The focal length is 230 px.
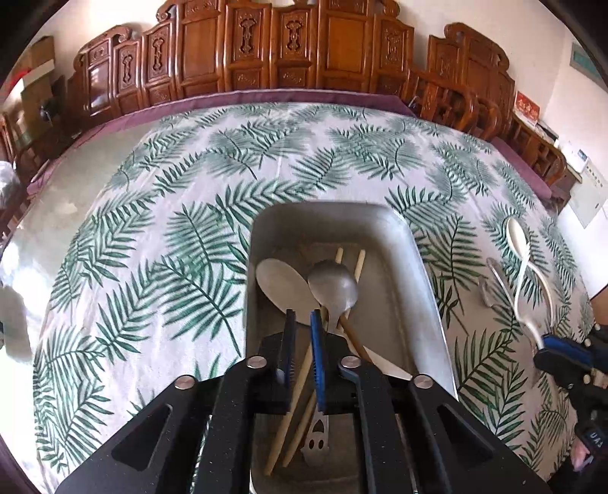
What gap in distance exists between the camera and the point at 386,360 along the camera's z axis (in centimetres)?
14.8

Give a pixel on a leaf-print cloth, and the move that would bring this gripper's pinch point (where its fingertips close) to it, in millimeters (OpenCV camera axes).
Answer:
(182, 243), offset (-123, -50, 85)

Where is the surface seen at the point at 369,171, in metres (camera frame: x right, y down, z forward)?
(0.092, -0.122, 0.302)

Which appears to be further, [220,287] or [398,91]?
[398,91]

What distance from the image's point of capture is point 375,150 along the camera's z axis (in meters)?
0.34

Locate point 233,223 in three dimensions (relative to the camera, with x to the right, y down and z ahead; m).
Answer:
(-0.073, -0.037, 0.234)

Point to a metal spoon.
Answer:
(332, 289)

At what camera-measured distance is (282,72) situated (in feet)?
2.73

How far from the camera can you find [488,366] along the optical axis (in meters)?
0.15

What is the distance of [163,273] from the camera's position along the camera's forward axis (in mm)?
195

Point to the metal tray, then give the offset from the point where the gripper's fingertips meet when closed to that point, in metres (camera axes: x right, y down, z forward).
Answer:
(429, 289), offset (0.085, -0.014, 0.010)

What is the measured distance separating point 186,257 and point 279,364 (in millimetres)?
169

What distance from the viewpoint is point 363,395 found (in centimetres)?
6.3

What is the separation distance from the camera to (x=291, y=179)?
0.28 metres

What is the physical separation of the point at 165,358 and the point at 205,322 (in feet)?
0.15

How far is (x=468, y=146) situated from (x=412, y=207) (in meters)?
0.39

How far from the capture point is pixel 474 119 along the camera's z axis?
498mm

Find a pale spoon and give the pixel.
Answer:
(281, 285)

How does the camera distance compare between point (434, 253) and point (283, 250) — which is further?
point (434, 253)

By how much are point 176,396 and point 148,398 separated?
12.7 centimetres

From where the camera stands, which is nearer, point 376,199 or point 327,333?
point 327,333
